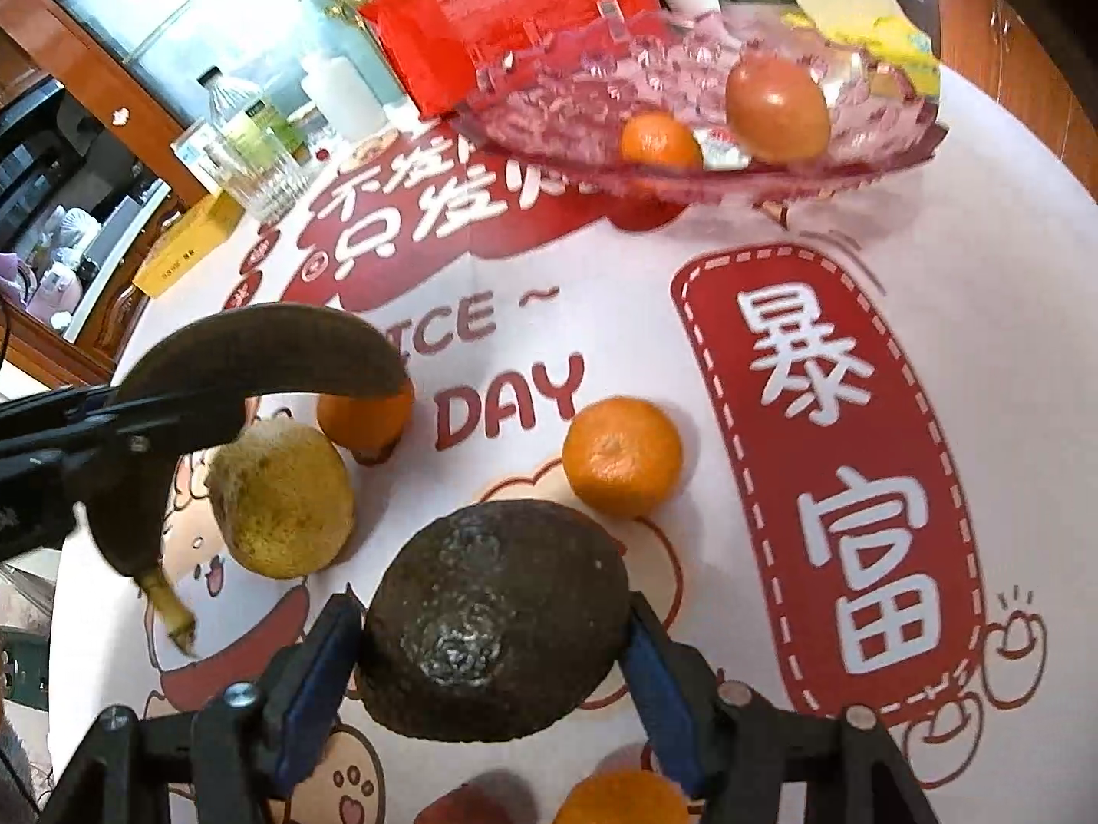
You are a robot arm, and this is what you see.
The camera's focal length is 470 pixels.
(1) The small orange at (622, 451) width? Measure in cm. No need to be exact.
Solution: 4 cm
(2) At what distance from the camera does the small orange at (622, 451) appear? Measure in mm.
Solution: 135 mm
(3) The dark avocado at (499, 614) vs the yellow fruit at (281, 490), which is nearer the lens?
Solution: the dark avocado
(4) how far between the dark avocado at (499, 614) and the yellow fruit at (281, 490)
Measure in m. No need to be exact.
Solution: 0.11 m
